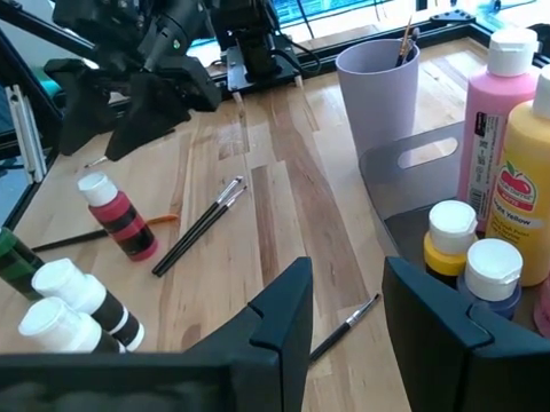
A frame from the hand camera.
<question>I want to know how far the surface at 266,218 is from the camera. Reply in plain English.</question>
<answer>The depth at the surface at 266,218 is 40.4 centimeters.</answer>
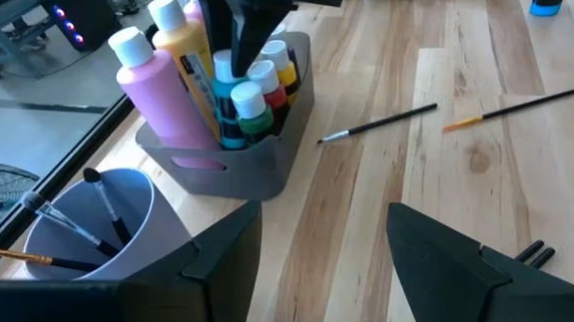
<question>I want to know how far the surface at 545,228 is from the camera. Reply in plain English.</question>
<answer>The depth at the surface at 545,228 is 24.3 centimeters.</answer>
